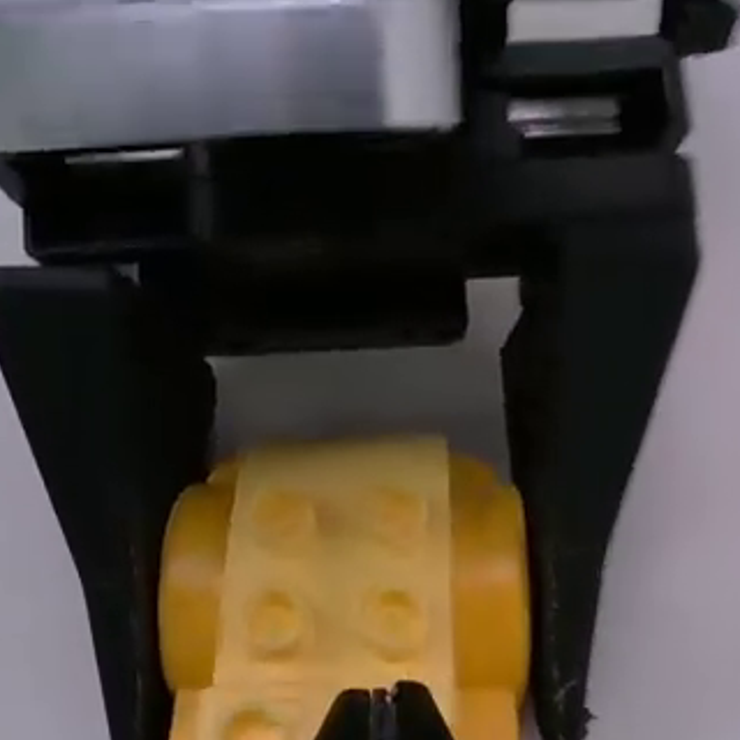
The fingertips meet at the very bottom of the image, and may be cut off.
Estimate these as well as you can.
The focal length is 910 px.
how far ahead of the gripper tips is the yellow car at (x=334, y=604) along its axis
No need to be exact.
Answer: Around 3 cm
